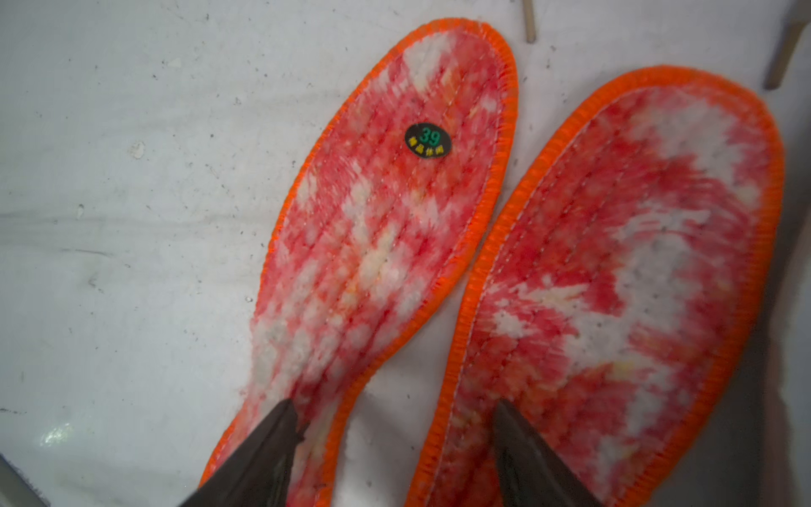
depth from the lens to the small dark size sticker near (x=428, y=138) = 10.7cm.
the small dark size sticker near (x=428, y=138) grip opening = 1.7cm.
